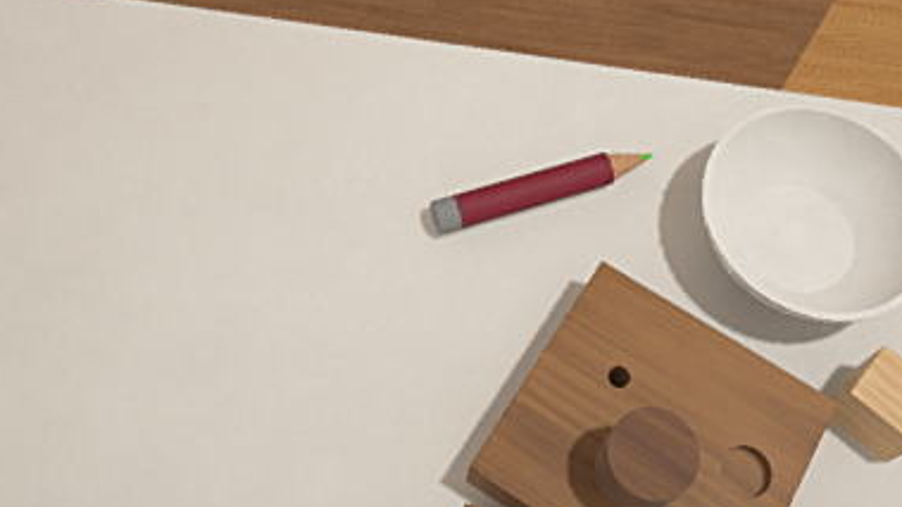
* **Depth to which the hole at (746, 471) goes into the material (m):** 0.006
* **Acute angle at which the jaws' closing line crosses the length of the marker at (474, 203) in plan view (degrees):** 20
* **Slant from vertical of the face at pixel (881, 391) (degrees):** 90
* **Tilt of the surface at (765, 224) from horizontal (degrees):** 0
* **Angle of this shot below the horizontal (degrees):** 67
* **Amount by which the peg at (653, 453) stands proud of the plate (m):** 0.030
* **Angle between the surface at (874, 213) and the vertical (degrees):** 43
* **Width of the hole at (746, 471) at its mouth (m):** 0.020
